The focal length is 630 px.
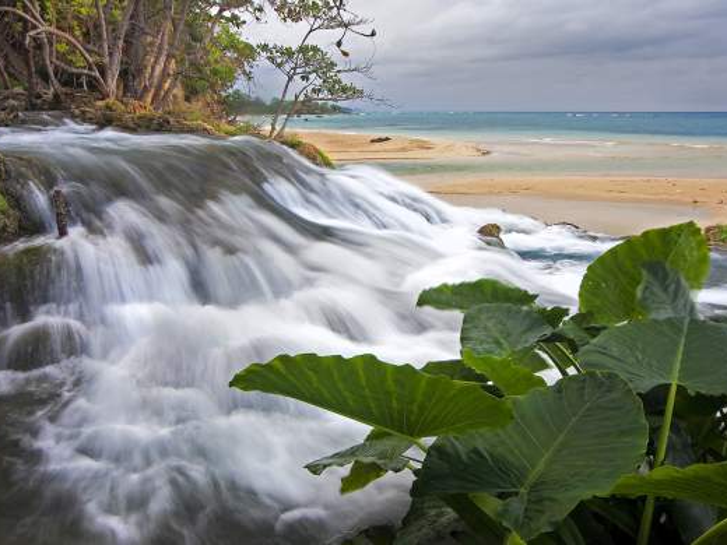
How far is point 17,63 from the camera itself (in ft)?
40.1

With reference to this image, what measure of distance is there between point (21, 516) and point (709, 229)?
8.89 metres

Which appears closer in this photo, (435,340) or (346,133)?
(435,340)

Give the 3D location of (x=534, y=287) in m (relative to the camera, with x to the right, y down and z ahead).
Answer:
(1.68, 0.14, 6.21)

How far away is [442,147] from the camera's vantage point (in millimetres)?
26843

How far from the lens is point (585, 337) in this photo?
150 cm

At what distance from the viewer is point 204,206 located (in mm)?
5679

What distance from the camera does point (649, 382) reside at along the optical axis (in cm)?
120

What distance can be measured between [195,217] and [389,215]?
137 inches

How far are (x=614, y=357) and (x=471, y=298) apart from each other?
56 cm

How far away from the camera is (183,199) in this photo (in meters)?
5.68

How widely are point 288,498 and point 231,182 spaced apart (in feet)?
14.9

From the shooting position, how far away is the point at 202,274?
4619mm

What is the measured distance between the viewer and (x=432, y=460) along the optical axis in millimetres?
1130

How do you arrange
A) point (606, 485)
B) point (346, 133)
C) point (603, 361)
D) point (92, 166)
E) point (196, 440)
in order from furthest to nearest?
point (346, 133), point (92, 166), point (196, 440), point (603, 361), point (606, 485)

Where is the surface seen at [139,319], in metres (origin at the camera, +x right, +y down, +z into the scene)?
(-1.39, 0.29, 3.90)

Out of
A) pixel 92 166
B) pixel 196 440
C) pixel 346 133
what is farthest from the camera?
pixel 346 133

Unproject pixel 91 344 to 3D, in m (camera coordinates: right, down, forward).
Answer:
(-1.56, 0.41, 3.60)

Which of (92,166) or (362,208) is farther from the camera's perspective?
(362,208)

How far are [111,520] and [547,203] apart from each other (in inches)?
447

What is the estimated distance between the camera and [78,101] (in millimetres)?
10676

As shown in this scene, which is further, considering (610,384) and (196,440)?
(196,440)

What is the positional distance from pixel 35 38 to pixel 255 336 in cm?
1044
